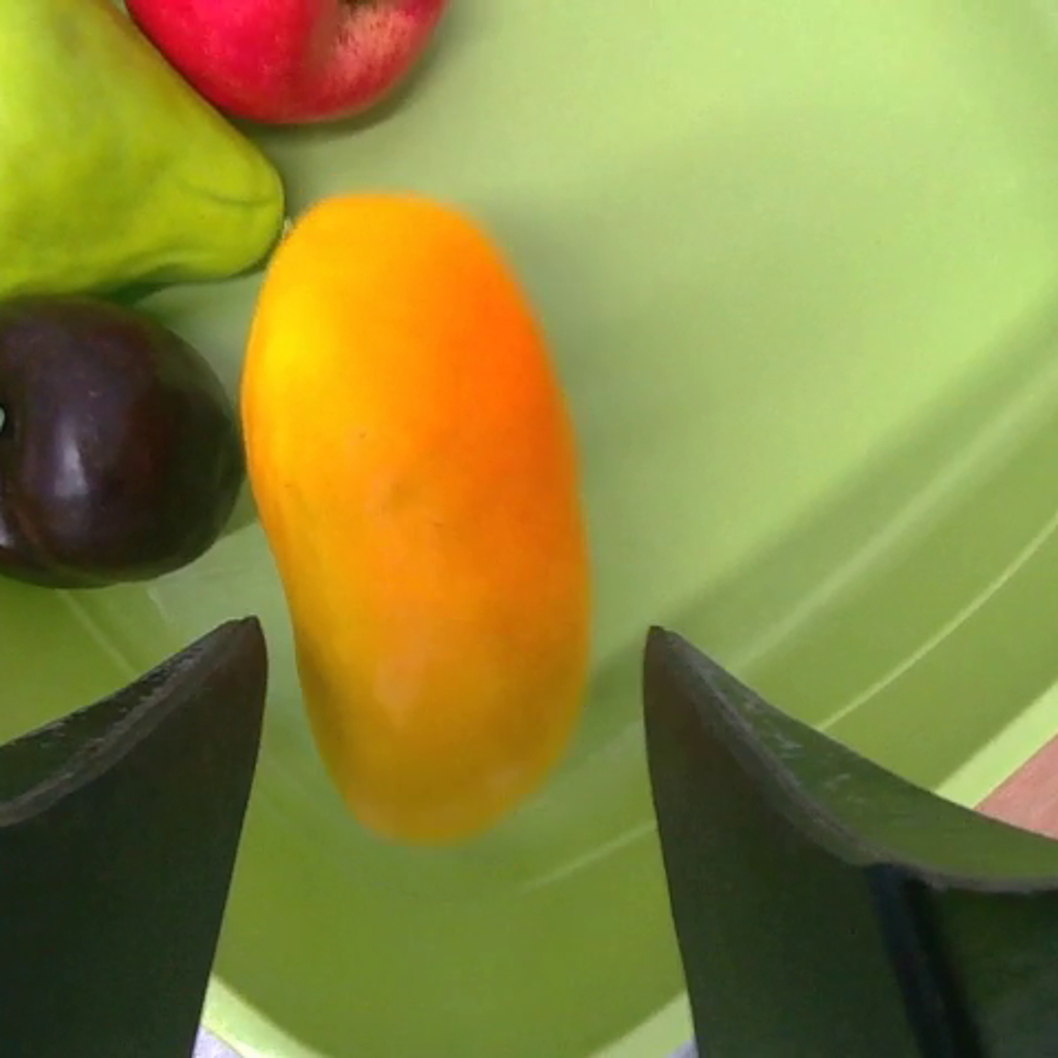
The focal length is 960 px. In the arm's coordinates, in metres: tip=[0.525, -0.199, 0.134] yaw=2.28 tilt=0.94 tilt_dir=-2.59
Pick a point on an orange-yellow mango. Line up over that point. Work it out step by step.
Orange-yellow mango: at (408, 508)
Spot straight below the gripper: (445, 641)
Gap right in the image ~ -0.007 m
Gap up in the image ~ 0.021 m
Image right, in the arm's axes = (cos(yaw), sin(yaw)) = (cos(2.28), sin(2.28)) = (-0.651, 0.759)
Image up, in the arm's axes = (-sin(yaw), cos(yaw)) = (-0.759, -0.651)
Move = gap right * image right + gap up * image up = -0.007 * (-0.651, 0.759) + 0.021 * (-0.759, -0.651) = (-0.011, -0.019) m
Goal = tip + move = (0.525, -0.199) + (-0.011, -0.019) = (0.514, -0.218) m
Length of the move = sqrt((-0.011)**2 + (-0.019)**2) = 0.022 m
Already lined up (within 0.02 m)? 0.022 >= 0.02, so no
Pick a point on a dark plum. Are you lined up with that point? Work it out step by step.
Dark plum: at (71, 437)
Spot straight below the gripper: (445, 641)
Gap right in the image ~ -0.067 m
Gap up in the image ~ 0.036 m
Image right, in the arm's axes = (cos(yaw), sin(yaw)) = (cos(2.28), sin(2.28)) = (-0.651, 0.759)
Image up, in the arm's axes = (-sin(yaw), cos(yaw)) = (-0.759, -0.651)
Move = gap right * image right + gap up * image up = -0.067 * (-0.651, 0.759) + 0.036 * (-0.759, -0.651) = (0.016, -0.074) m
Goal = tip + move = (0.525, -0.199) + (0.016, -0.074) = (0.541, -0.273) m
Length of the move = sqrt(0.016**2 + (-0.074)**2) = 0.076 m
Lined up (within 0.02 m)? 0.076 >= 0.02, so no
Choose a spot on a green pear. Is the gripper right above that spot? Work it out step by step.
Green pear: at (36, 142)
Spot straight below the gripper: (445, 641)
Gap right in the image ~ -0.074 m
Gap up in the image ~ 0.091 m
Image right, in the arm's axes = (cos(yaw), sin(yaw)) = (cos(2.28), sin(2.28)) = (-0.651, 0.759)
Image up, in the arm's axes = (-sin(yaw), cos(yaw)) = (-0.759, -0.651)
Move = gap right * image right + gap up * image up = -0.074 * (-0.651, 0.759) + 0.091 * (-0.759, -0.651) = (-0.021, -0.115) m
Goal = tip + move = (0.525, -0.199) + (-0.021, -0.115) = (0.504, -0.314) m
Length of the move = sqrt((-0.021)**2 + (-0.115)**2) = 0.117 m
Lined up (within 0.02 m)? 0.117 >= 0.02, so no
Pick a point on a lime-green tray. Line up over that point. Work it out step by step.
Lime-green tray: at (929, 329)
Spot straight below the gripper: (445, 641)
Gap right in the image ~ 0.153 m
Gap up in the image ~ 0.081 m
Image right, in the arm's axes = (cos(yaw), sin(yaw)) = (cos(2.28), sin(2.28)) = (-0.651, 0.759)
Image up, in the arm's axes = (-sin(yaw), cos(yaw)) = (-0.759, -0.651)
Move = gap right * image right + gap up * image up = 0.153 * (-0.651, 0.759) + 0.081 * (-0.759, -0.651) = (-0.161, 0.063) m
Goal = tip + move = (0.525, -0.199) + (-0.161, 0.063) = (0.364, -0.136) m
Length of the move = sqrt((-0.161)**2 + 0.063**2) = 0.173 m
Already lined up (within 0.02 m)? 0.173 >= 0.02, so no
